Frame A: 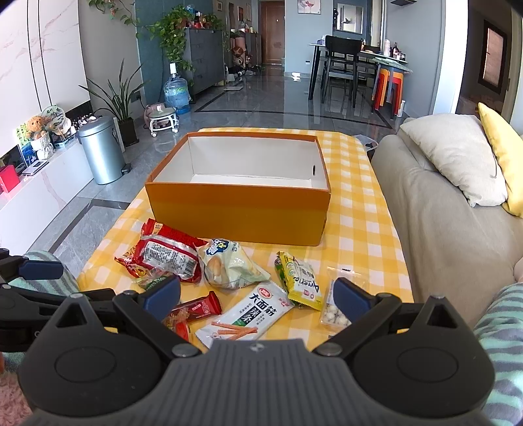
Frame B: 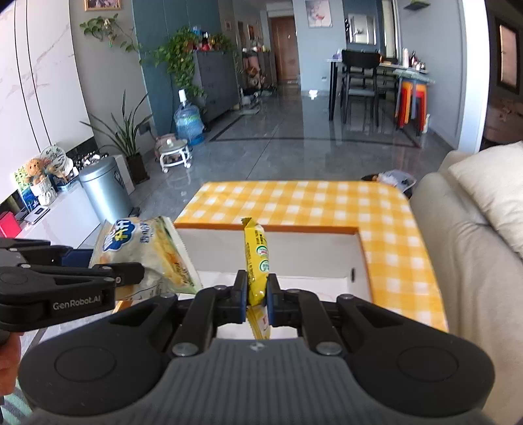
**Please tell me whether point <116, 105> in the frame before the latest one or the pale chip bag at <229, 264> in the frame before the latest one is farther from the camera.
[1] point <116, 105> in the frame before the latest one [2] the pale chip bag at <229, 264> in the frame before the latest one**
[1]

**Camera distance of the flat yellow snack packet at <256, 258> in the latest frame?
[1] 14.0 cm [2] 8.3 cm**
[1]

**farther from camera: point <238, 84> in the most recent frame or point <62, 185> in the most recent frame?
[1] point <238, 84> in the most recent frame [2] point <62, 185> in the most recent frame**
[1]

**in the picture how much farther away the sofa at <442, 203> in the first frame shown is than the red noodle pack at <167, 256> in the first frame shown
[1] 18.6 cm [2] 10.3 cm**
[1]

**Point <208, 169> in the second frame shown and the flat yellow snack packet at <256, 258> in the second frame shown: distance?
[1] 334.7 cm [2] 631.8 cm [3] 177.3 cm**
[3]

